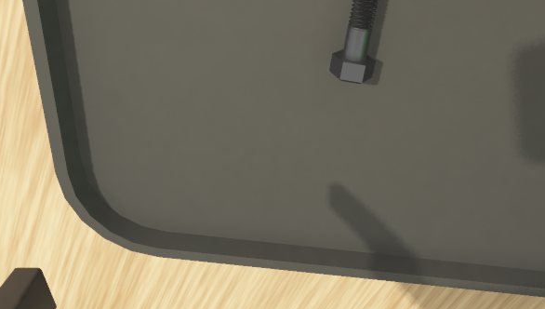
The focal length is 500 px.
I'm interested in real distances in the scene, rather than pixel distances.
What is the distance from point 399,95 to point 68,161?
12.3 centimetres

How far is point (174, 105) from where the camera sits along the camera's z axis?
185 mm

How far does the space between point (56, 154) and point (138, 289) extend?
0.270 feet

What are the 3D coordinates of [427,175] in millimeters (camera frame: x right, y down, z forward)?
(59, 8, 187)

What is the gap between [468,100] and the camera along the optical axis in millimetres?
170

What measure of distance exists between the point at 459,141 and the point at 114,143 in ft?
0.424

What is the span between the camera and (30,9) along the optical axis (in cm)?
16.3

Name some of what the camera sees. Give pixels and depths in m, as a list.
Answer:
- bolt (358, 35): 0.153 m
- tray (415, 168): 0.186 m

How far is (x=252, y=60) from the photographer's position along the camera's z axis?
17.3 centimetres

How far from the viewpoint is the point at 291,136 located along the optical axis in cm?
18.6

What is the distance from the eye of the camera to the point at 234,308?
239mm

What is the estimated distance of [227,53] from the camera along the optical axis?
0.173 metres

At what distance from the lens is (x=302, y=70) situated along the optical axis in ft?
0.565

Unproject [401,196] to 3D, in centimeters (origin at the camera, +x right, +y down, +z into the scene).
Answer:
(5.1, 1.7, 19.3)
